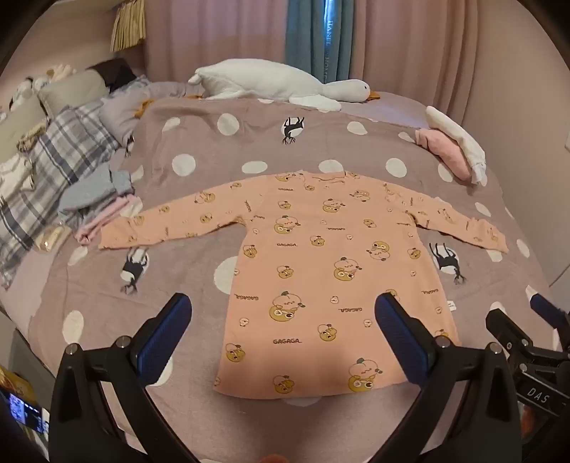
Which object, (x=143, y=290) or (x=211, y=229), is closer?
(x=143, y=290)

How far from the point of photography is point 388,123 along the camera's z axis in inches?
26.12

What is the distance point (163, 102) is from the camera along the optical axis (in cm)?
52.9

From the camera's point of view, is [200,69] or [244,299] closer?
[244,299]

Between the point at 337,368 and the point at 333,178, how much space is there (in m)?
0.424

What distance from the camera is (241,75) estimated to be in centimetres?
59.2

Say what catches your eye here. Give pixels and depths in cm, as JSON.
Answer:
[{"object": "spotted blanket", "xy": [107, 285], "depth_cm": 29.3}, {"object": "peach shirt", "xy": [321, 271], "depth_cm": 33.8}]

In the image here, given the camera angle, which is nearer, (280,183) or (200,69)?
(280,183)

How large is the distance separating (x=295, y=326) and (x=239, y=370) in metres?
0.095

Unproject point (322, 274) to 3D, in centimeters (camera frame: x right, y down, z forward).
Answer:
(5.8, 6.3, 33.4)

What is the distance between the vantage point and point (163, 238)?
378 mm

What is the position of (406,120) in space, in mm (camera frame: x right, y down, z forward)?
(530, -499, 765)

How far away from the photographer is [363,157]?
57.0cm

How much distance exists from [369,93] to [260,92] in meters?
0.595

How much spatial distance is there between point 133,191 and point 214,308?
41.0cm

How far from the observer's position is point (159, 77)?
1.033 metres

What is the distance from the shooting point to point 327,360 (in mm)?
241

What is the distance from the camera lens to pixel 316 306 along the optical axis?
0.296 metres
